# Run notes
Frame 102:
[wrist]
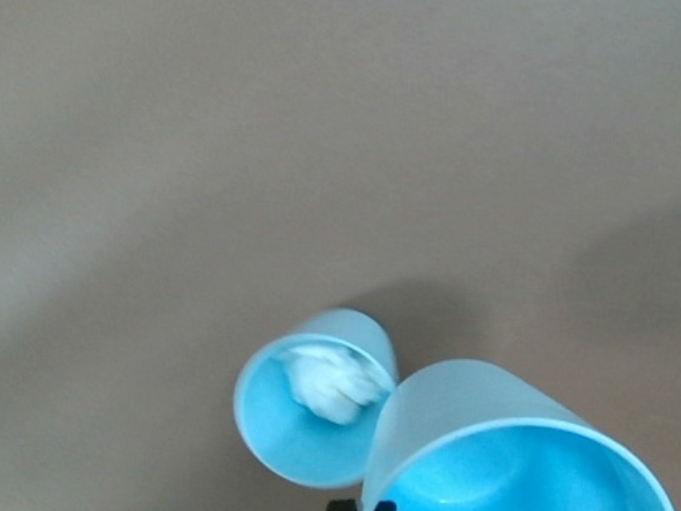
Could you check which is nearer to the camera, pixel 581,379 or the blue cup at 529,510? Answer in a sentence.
Between the blue cup at 529,510 and pixel 581,379, the nearer to the camera turns out to be the blue cup at 529,510.
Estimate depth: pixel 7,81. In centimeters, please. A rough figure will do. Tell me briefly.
Looking through the camera, pixel 7,81 is about 36 cm away.
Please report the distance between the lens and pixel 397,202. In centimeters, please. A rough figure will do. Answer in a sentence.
The estimated depth of pixel 397,202 from the camera is 34 cm.
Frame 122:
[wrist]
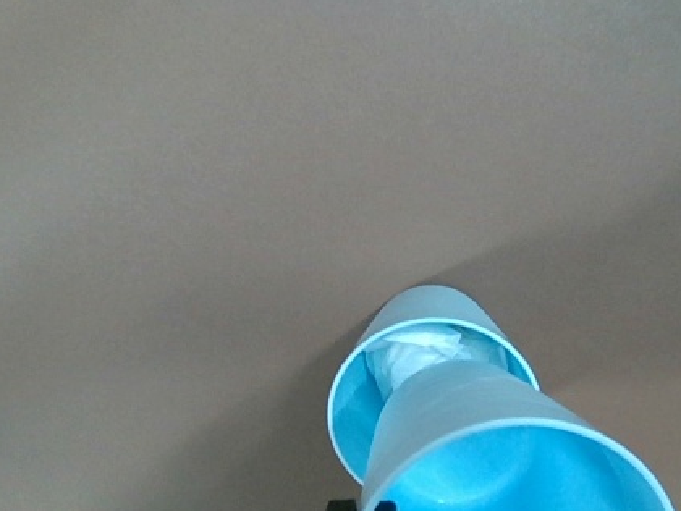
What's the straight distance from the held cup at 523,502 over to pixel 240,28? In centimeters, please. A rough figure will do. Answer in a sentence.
The distance separating the held cup at 523,502 and pixel 240,28 is roughly 22 cm.
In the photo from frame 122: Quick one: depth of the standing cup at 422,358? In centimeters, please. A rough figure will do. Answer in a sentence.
Looking through the camera, the standing cup at 422,358 is about 23 cm away.
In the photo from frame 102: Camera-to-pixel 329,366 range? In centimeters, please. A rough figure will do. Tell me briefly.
Pixel 329,366 sits 31 cm from the camera.
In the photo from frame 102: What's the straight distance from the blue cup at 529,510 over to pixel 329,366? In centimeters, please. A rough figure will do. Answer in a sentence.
A straight line from the blue cup at 529,510 to pixel 329,366 would be 13 cm long.
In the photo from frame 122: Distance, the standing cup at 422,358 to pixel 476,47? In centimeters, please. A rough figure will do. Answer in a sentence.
The segment joining the standing cup at 422,358 and pixel 476,47 has a length of 13 cm.
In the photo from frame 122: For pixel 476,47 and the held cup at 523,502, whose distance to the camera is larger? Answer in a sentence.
Between the held cup at 523,502 and pixel 476,47, the one that lies farther from the camera is pixel 476,47.
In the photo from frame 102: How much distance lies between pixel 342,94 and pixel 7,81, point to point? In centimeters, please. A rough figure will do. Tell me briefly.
The distance of pixel 342,94 from pixel 7,81 is about 18 cm.
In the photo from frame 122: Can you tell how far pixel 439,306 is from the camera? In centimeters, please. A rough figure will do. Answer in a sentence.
From where the picture was taken, pixel 439,306 is about 25 cm away.
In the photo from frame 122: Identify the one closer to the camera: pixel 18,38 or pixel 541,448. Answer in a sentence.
Between pixel 541,448 and pixel 18,38, the nearer to the camera turns out to be pixel 541,448.
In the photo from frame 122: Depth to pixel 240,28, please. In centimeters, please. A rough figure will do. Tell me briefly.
The camera sees pixel 240,28 at a depth of 27 cm.
